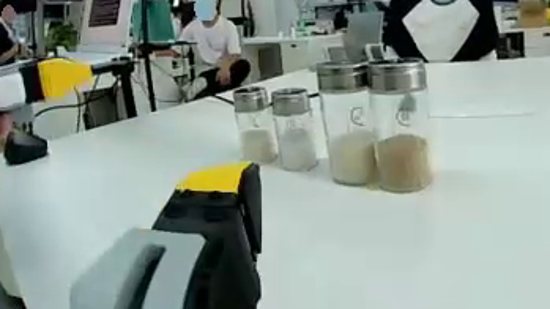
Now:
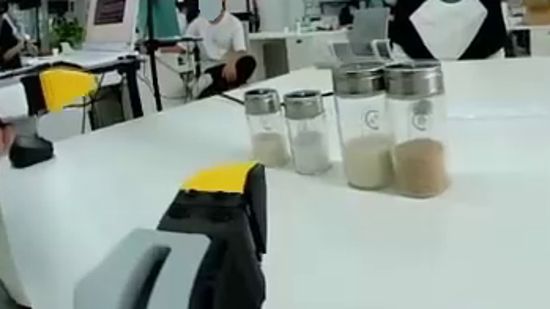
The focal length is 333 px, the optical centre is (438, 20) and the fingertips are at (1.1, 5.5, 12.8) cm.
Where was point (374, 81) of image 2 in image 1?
[357, 77]
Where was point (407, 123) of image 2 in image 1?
[391, 119]
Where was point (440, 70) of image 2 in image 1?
[423, 66]
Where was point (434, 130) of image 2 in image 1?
[417, 126]
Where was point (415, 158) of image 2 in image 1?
[398, 153]
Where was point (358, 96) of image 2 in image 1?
[342, 92]
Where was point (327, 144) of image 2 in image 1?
[313, 141]
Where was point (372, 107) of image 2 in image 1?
[357, 104]
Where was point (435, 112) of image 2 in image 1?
[419, 109]
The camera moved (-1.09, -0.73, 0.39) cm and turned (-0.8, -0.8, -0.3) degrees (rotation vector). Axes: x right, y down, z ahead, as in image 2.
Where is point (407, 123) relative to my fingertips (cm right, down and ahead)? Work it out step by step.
In image 1: (391, 119)
Lens distortion: small
With the camera's turn undone = (391, 119) rotated by (0.8, 0.8, 0.3) degrees = (395, 114)
Shift in x = 395 - 407 = -12 px
Pixels from centre = 395 - 438 = -43 px
Depth = (focal length × move right - pixels from centre × move ahead) / shift = (333 × (-1.09) - (-43) × 0.39) / (-12) = (-362.97 - (-16.77)) / (-12) = -346.2 / (-12) = 28.8 cm
Right of the camera ≈ -2.8 cm
Down from the camera ≈ 9.3 cm
Offset = (right, down, depth) - fingertips = (-2.8, 9.3, 28.8) - (1.1, 5.5, 12.8) = (-3.9, 3.8, 16.0) cm
Between the fingers? no
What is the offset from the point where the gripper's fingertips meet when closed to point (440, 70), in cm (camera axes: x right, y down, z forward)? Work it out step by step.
In image 1: (423, 66)
Lens distortion: small
With the camera's turn undone = (423, 66) rotated by (0.8, 0.8, 0.3) degrees = (427, 61)
Shift in x = 427 - 440 = -13 px
Pixels from centre = 427 - 438 = -11 px
Depth = (focal length × move right - pixels from centre × move ahead) / shift = (333 × (-1.09) - (-11) × 0.39) / (-13) = (-362.97 - (-4.29)) / (-13) = -358.68 / (-13) = 27.6 cm
Right of the camera = (x - centre x) × depth / focal length = (440 - 438) × 27.6 / 333 = 0.2 cm
Down from the camera = (y - centre y) × depth / focal length = (70 - 20) × 27.6 / 333 = 4.1 cm
Offset = (right, down, depth) - fingertips = (0.2, 4.1, 27.6) - (1.1, 5.5, 12.8) = (-0.9, -1.4, 14.8) cm
Between the fingers? no
